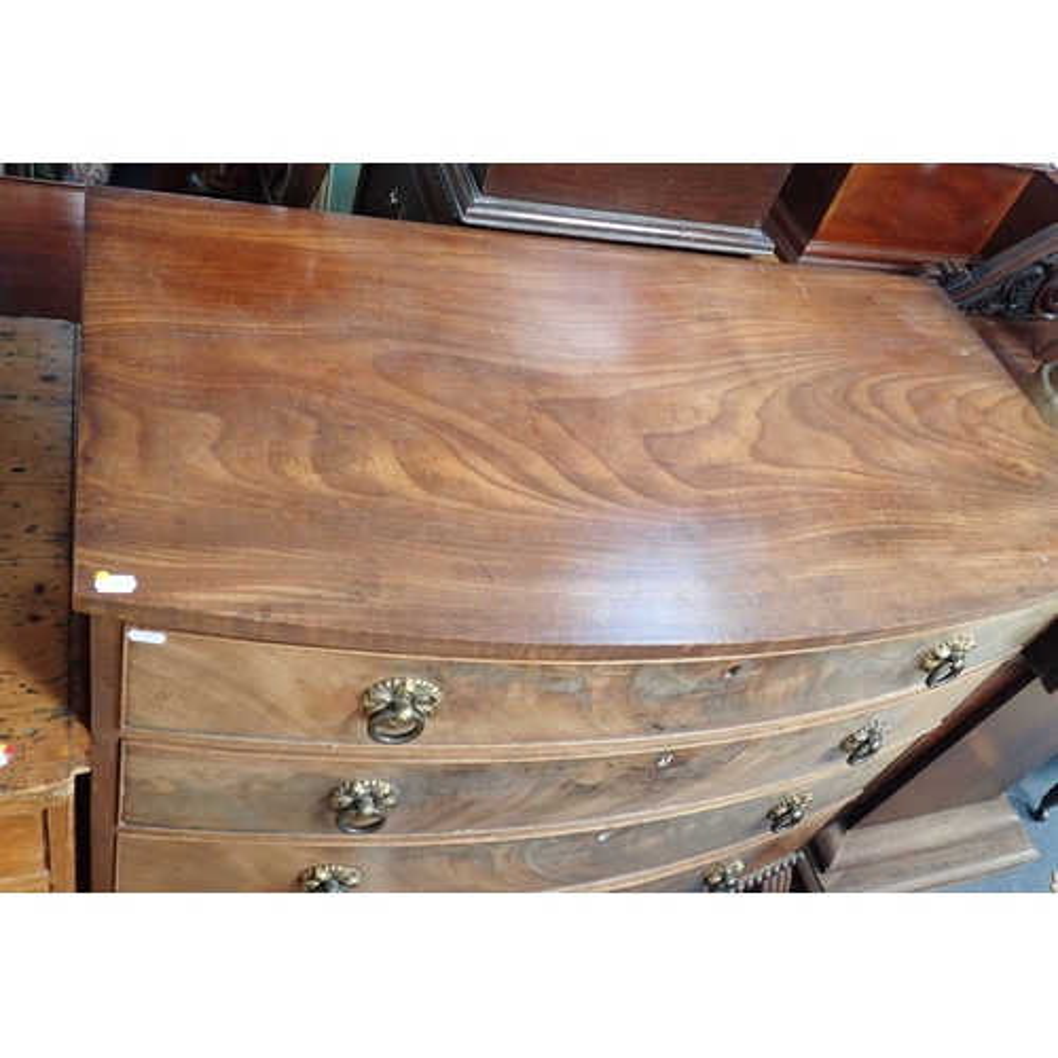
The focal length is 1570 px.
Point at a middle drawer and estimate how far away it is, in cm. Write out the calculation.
Position in the image: (483, 783)
Edge pixels: (121, 809), (946, 714)
Size in pixels = √((946 − 121)² + (809 − 714)²) = 830 px
Physical size ≈ 88.6 cm
Depth = focal length × physical size ÷ size in pixels = 1570 × 88.6 ÷ 830 = 167.6 cm
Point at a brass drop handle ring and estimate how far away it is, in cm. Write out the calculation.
Position in the image: (400, 707)
Edge pixels: (369, 726), (439, 688)
Size in pixels = √((439 − 369)² + (726 − 688)²) = 80 px
Physical size ≈ 7.6 cm
Depth = focal length × physical size ÷ size in pixels = 1570 × 7.6 ÷ 80 = 149.2 cm
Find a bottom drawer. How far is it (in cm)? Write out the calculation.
Position in the image: (466, 860)
Edge pixels: (117, 879), (879, 764)
Size in pixels = √((879 − 117)² + (879 − 764)²) = 771 px
Physical size ≈ 89.5 cm
Depth = focal length × physical size ÷ size in pixels = 1570 × 89.5 ÷ 771 = 182.3 cm
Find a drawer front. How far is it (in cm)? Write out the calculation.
Position in the image: (517, 690)
Edge pixels: (123, 703), (1037, 627)
Size in pixels = √((1037 − 123)² + (703 − 627)²) = 917 px
Physical size ≈ 91.0 cm
Depth = focal length × physical size ÷ size in pixels = 1570 × 91.0 ÷ 917 = 155.8 cm
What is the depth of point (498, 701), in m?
1.553
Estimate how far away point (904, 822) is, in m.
2.497
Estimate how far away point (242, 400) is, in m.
1.530
